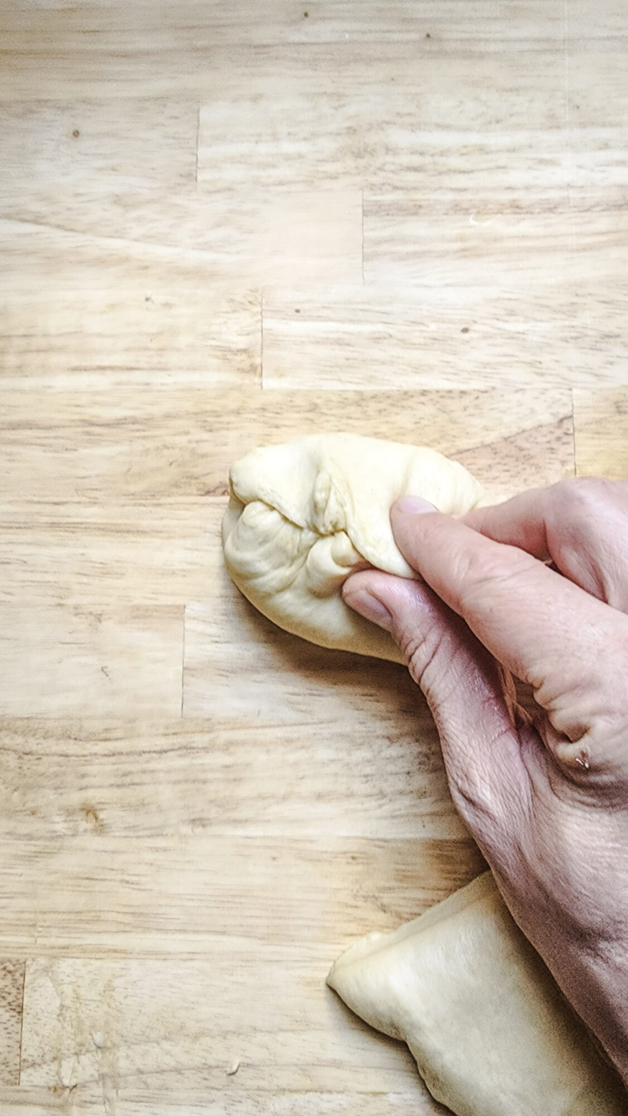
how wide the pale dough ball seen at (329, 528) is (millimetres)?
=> 68 mm.
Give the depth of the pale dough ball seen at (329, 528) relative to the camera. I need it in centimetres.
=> 30.9 cm.
